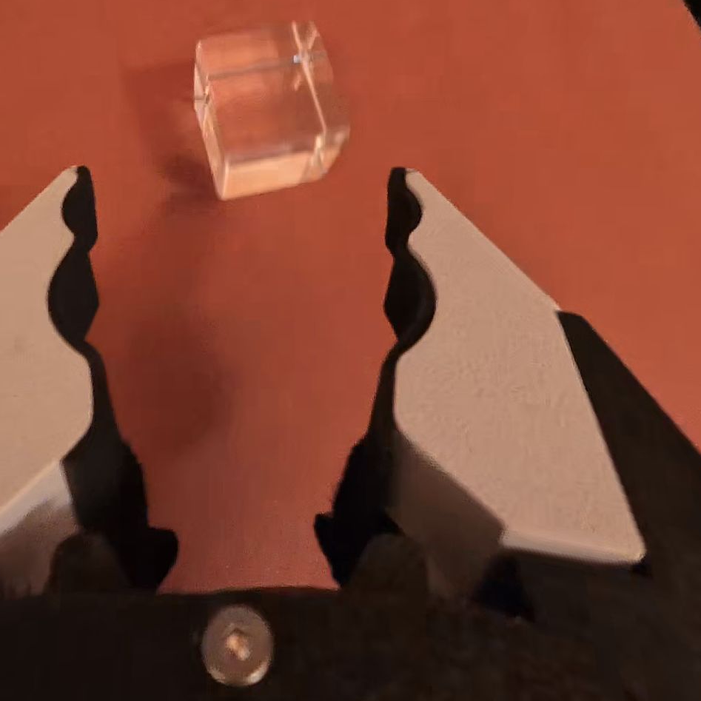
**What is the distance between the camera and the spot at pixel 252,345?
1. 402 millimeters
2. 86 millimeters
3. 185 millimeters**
3.

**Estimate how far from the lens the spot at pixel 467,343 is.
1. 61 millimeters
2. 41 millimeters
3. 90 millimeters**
3.

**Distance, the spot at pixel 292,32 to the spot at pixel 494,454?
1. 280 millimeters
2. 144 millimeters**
2.

